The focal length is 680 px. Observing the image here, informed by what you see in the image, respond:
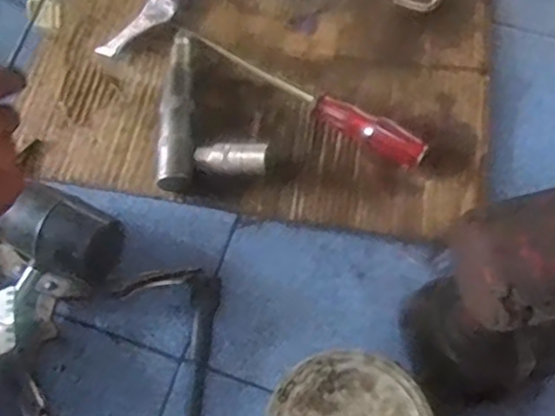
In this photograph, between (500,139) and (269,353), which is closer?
(269,353)

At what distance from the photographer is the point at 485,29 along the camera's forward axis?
2.154 ft

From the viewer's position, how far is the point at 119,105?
0.628 meters

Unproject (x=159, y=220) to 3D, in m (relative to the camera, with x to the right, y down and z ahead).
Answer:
(-0.102, 0.011, 0.579)

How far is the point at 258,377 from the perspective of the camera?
52.8 cm

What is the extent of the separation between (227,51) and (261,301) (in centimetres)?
24.3

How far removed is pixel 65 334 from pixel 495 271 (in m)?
0.359

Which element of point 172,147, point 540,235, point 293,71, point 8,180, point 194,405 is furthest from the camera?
point 293,71

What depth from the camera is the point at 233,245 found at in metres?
0.570

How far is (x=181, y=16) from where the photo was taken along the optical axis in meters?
0.665

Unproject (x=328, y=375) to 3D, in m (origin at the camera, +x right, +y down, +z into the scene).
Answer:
(0.032, 0.106, 0.435)

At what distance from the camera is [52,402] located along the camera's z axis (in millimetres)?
509

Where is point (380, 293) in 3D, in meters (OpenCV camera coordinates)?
(0.083, 0.069, 0.556)

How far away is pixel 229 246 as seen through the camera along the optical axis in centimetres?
56.9

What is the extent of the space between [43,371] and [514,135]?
0.447 m

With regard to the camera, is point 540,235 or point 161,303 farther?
point 161,303

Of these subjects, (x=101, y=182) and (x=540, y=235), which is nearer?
(x=540, y=235)

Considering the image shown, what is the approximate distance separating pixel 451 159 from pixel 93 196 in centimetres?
31.5

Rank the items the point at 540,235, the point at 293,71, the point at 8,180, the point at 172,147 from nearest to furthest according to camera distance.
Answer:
1. the point at 540,235
2. the point at 8,180
3. the point at 172,147
4. the point at 293,71

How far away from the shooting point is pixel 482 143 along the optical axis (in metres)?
0.603

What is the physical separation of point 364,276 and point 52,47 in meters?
0.374

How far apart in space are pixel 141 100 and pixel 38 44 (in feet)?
0.425

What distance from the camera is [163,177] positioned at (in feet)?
1.857
